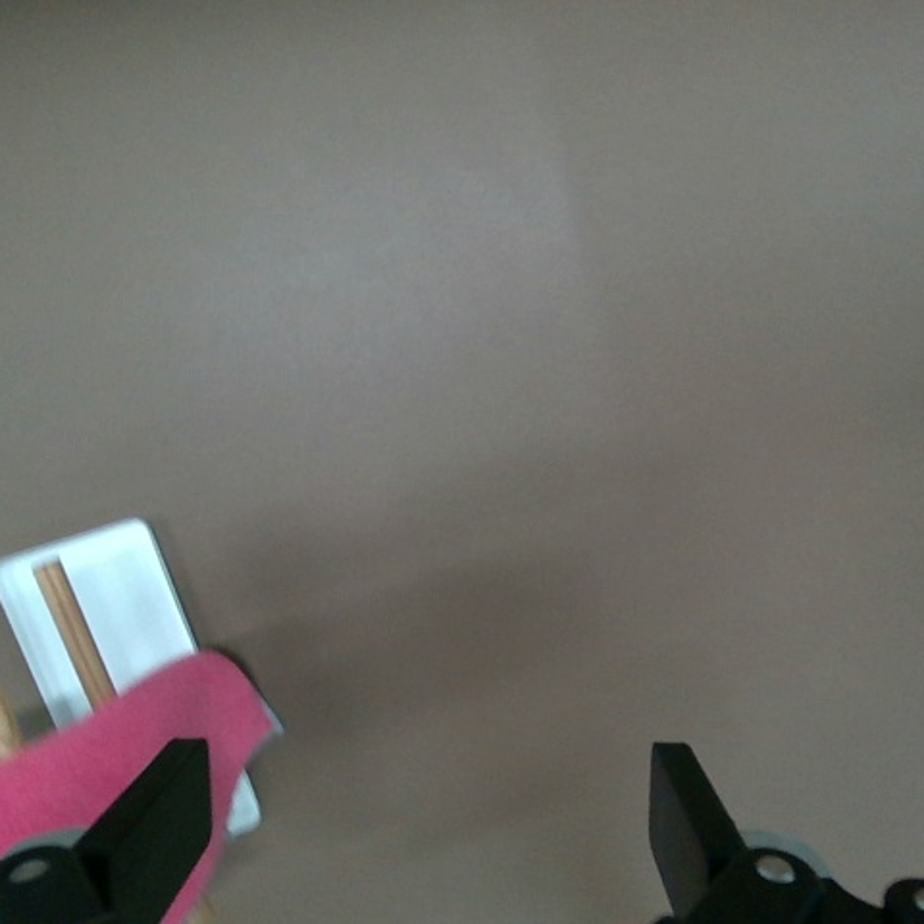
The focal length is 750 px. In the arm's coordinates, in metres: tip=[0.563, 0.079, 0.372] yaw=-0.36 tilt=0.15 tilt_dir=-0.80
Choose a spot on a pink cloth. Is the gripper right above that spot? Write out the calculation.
Pink cloth: at (72, 778)
Where the gripper would land: (397, 482)
Offset right in the picture ≈ -0.162 m
Offset up in the picture ≈ -0.108 m
Picture right, in the arm's axes = (cos(yaw), sin(yaw)) = (cos(-0.36), sin(-0.36)) = (0.936, -0.352)
Picture up, in the arm's axes = (-sin(yaw), cos(yaw)) = (0.352, 0.936)
Move = offset right × picture right + offset up × picture up = -0.162 × (0.936, -0.352) + (-0.108) × (0.352, 0.936) = (-0.190, -0.044) m
Target = tip + move = (0.563, 0.079) + (-0.190, -0.044) = (0.373, 0.035) m
Length of the move = √((-0.190)² + (-0.044)²) = 0.195 m
Lined up (within 0.02 m)? 0.195 ≥ 0.02, so no
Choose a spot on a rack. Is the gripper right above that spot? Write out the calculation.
Rack: at (112, 599)
Where the gripper would land: (397, 482)
Offset right in the picture ≈ -0.196 m
Offset up in the picture ≈ -0.072 m
Picture right, in the arm's axes = (cos(yaw), sin(yaw)) = (cos(-0.36), sin(-0.36)) = (0.936, -0.352)
Picture up, in the arm's axes = (-sin(yaw), cos(yaw)) = (0.352, 0.936)
Move = offset right × picture right + offset up × picture up = -0.196 × (0.936, -0.352) + (-0.072) × (0.352, 0.936) = (-0.209, 0.002) m
Target = tip + move = (0.563, 0.079) + (-0.209, 0.002) = (0.354, 0.081) m
Length of the move = √((-0.209)² + 0.002²) = 0.209 m
Lined up (within 0.02 m)? 0.209 ≥ 0.02, so no
